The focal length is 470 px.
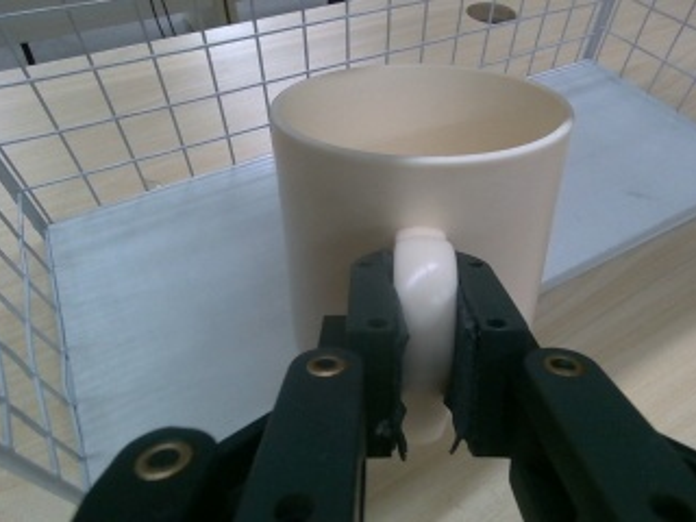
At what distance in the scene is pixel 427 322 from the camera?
86 millimetres

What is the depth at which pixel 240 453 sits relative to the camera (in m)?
0.068

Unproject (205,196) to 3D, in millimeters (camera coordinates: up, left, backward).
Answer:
(35, 78, -262)

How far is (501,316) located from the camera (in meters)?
0.078

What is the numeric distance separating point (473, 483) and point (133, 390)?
0.138m

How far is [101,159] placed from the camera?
30.6 centimetres

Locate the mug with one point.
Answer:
[420,172]

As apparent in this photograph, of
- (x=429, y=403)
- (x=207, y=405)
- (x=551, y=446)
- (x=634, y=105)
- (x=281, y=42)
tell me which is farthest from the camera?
(x=281, y=42)

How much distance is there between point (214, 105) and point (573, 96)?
0.259 meters

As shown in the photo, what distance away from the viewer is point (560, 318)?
0.227 meters

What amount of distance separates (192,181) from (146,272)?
66 mm

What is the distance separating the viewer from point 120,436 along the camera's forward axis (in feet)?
0.586

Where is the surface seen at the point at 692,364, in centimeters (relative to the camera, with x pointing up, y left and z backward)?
(-4.8, -16.1, -21.1)

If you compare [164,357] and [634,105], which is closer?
[164,357]

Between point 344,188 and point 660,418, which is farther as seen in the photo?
point 660,418

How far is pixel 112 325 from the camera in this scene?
0.689 ft

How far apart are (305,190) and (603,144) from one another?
0.842 feet

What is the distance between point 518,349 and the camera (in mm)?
75
